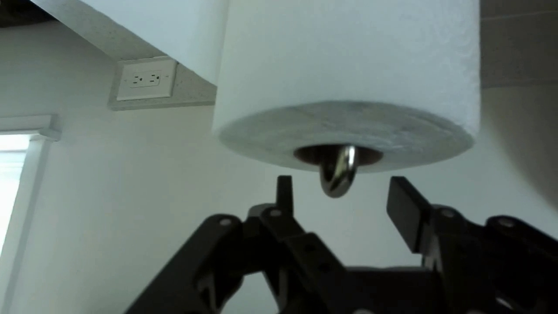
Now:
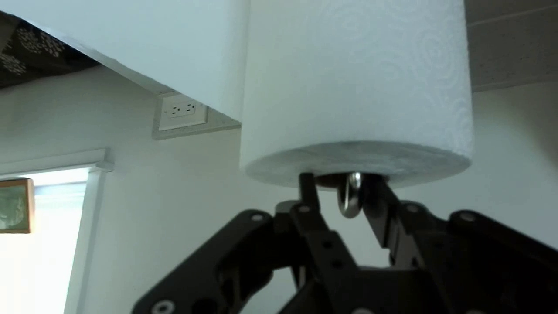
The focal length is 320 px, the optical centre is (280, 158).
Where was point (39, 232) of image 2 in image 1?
out of view
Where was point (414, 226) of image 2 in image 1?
on the gripper
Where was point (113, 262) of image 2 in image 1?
[53, 241]
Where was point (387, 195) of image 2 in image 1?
on the gripper
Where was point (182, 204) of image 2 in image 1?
[137, 182]
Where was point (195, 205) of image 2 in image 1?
[152, 184]
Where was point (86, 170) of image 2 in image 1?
[27, 137]
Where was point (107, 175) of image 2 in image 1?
[52, 145]
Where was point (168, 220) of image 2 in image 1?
[121, 199]
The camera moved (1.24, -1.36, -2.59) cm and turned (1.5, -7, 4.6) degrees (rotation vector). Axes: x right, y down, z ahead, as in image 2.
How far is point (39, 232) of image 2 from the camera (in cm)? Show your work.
In image 1: out of view, so can't triangulate
Estimated depth ≈ 86.7 cm
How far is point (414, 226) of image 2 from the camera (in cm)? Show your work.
In image 1: it moves with the camera, so can't triangulate
Estimated depth ≈ 11.4 cm
